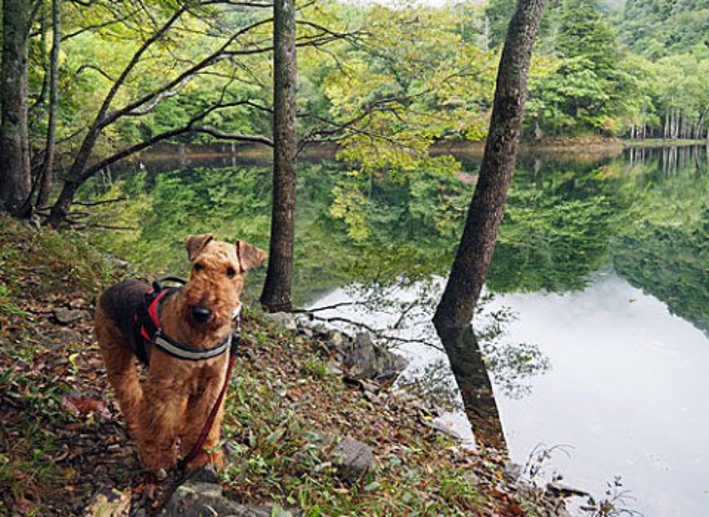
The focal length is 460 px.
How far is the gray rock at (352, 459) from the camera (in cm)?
278.9
